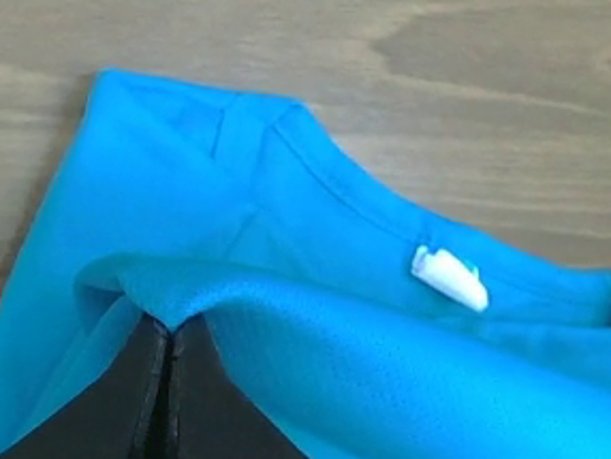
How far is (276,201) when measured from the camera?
27.0 cm

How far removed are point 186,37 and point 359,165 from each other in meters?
0.073

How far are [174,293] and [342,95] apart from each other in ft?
0.523

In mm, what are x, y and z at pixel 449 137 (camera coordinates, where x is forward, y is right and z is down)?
(306, 51, -33)

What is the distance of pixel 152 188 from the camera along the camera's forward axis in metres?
0.245

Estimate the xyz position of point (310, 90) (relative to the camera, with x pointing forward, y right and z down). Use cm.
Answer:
(28.0, 0.1, -4.6)

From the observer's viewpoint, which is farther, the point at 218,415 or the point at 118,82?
the point at 118,82

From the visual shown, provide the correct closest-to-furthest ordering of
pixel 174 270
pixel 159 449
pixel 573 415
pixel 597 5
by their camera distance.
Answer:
pixel 159 449
pixel 174 270
pixel 573 415
pixel 597 5

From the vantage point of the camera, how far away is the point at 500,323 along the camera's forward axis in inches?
12.10

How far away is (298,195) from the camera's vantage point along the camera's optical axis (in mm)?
273

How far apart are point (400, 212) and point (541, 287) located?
67 millimetres

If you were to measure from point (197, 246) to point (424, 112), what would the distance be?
0.100 m

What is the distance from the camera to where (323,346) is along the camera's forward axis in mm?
157

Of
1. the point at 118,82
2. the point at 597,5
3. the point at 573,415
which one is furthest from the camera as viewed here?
the point at 597,5

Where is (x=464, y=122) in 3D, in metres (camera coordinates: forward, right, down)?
(0.309, 0.056, -0.038)

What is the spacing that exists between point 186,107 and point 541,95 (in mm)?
144

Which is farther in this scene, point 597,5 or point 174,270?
point 597,5

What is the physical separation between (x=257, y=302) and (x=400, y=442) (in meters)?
0.043

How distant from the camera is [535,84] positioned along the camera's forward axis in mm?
323

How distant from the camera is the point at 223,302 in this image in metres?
0.146

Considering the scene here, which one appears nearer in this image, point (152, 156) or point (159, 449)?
point (159, 449)

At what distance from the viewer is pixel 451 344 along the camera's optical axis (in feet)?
0.568

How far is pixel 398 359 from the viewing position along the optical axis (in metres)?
0.163
